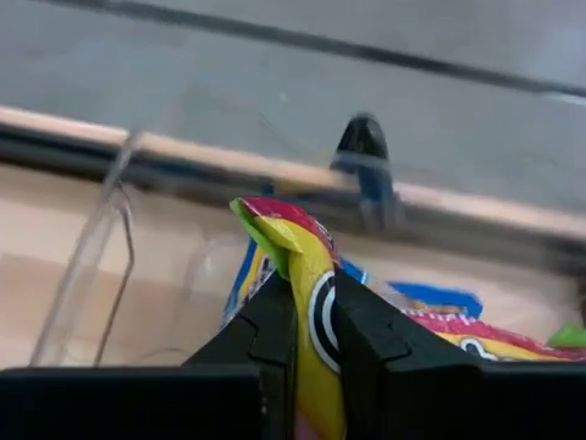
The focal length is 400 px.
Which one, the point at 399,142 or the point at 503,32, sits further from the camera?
the point at 503,32

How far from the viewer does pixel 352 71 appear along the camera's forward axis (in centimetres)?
149.8

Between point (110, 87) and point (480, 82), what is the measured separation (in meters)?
1.366

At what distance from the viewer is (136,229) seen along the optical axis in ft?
0.764

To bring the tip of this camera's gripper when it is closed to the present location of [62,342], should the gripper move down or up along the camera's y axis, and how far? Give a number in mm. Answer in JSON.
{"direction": "down", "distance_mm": 46}

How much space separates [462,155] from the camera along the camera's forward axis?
1.400m

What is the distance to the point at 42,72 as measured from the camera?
1.307 metres

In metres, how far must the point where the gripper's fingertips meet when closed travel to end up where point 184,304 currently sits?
0.128

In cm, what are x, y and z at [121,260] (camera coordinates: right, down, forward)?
(-9.9, 2.3, 22.4)

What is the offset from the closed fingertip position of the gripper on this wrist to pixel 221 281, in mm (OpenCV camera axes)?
(-45, 16, 110)

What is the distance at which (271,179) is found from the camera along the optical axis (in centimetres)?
23.6

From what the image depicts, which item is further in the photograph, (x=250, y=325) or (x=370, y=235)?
(x=370, y=235)

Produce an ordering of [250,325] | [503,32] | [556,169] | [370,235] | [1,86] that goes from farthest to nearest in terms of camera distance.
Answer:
[503,32] > [556,169] > [1,86] > [370,235] > [250,325]

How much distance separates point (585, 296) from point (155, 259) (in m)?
0.257

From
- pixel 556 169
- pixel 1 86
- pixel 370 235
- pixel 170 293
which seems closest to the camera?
pixel 170 293

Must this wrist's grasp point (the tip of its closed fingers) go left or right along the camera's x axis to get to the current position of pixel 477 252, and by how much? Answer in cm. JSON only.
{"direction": "right", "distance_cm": 10.8}

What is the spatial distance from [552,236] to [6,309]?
1.033ft

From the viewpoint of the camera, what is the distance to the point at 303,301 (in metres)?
0.087

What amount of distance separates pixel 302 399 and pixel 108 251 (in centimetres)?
18.1

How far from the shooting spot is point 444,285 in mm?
244

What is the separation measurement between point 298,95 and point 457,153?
589 millimetres

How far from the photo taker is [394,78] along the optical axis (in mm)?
1511

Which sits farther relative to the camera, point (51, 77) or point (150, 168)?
point (51, 77)

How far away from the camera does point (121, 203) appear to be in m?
0.239

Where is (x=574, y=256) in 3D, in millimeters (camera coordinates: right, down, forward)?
(169, 22, 244)

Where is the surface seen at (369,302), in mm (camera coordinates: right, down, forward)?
(16, 17, 83)

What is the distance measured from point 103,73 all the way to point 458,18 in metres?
1.444
